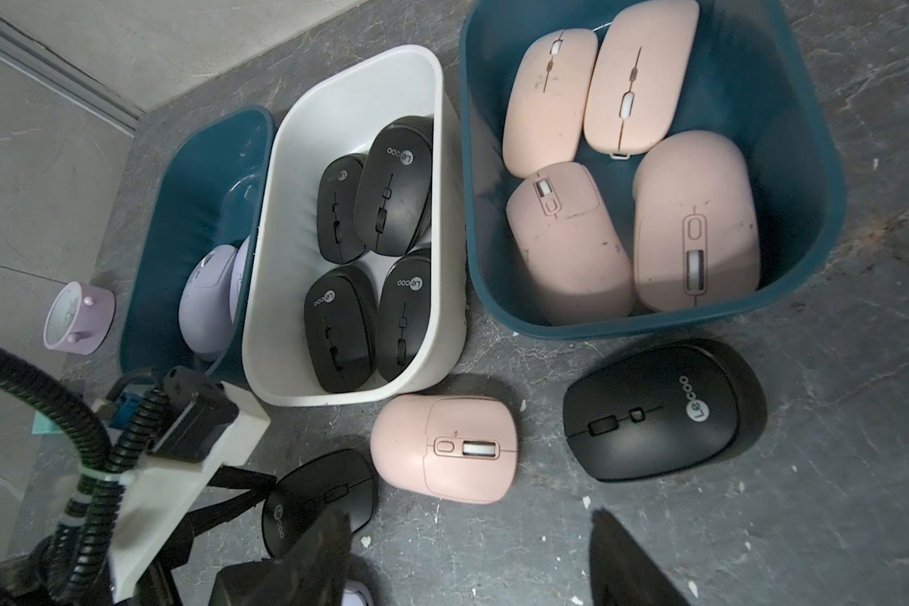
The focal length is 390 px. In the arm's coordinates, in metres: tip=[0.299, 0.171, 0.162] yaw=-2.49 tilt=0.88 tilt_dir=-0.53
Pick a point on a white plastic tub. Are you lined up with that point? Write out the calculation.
White plastic tub: pixel (333, 124)
Going straight down, the gripper lands at: (581, 484)
Error right in the image ≈ -0.185 m
Error up in the image ≈ 0.270 m
Image right, in the arm's axes = (cos(yaw), sin(yaw)) = (cos(-2.49), sin(-2.49)) = (-0.795, -0.606)
Image up, in the arm's axes = (-sin(yaw), cos(yaw)) = (0.606, -0.795)
Move = error right × image right + error up × image up = -0.185 × (-0.795, -0.606) + 0.270 × (0.606, -0.795) = (0.311, -0.103) m
Goal = tip + move = (0.299, 0.171) + (0.311, -0.103) = (0.610, 0.068) m
Length of the move = √(0.311² + (-0.103)²) = 0.328 m
Lined up (within 0.02 m)? 0.328 ≥ 0.02, so no
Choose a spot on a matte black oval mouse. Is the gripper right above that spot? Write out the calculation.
Matte black oval mouse: pixel (340, 311)
Going straight down, the gripper lands at: (581, 484)
Error right in the image ≈ -0.165 m
Error up in the image ≈ 0.108 m
Image right, in the arm's axes = (cos(yaw), sin(yaw)) = (cos(-2.49), sin(-2.49)) = (-0.795, -0.606)
Image up, in the arm's axes = (-sin(yaw), cos(yaw)) = (0.606, -0.795)
Move = error right × image right + error up × image up = -0.165 × (-0.795, -0.606) + 0.108 × (0.606, -0.795) = (0.197, 0.014) m
Goal = tip + move = (0.299, 0.171) + (0.197, 0.014) = (0.496, 0.185) m
Length of the move = √(0.197² + 0.014²) = 0.197 m
Lined up (within 0.02 m)? 0.197 ≥ 0.02, so no
